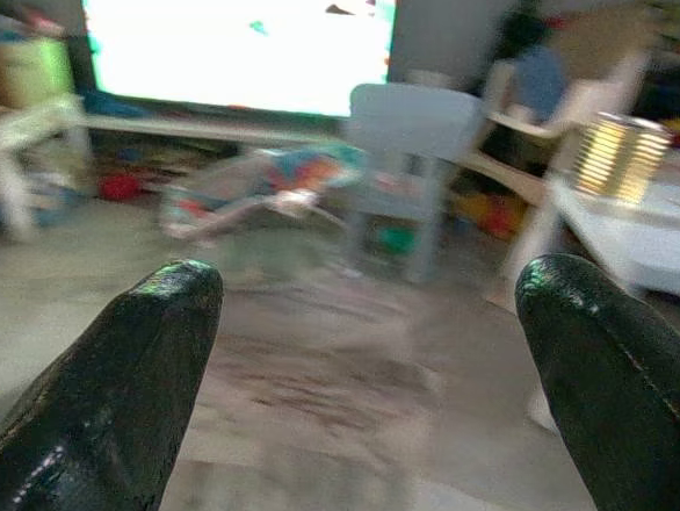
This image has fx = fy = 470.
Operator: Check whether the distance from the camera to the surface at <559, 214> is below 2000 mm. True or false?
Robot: true
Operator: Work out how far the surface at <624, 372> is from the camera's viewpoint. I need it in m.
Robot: approximately 0.068 m
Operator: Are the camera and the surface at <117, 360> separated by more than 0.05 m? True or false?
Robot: true
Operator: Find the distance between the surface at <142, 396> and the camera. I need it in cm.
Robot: approximately 6.6 cm
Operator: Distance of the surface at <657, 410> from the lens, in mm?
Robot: approximately 62 mm
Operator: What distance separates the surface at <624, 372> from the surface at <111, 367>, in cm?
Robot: approximately 7.2 cm
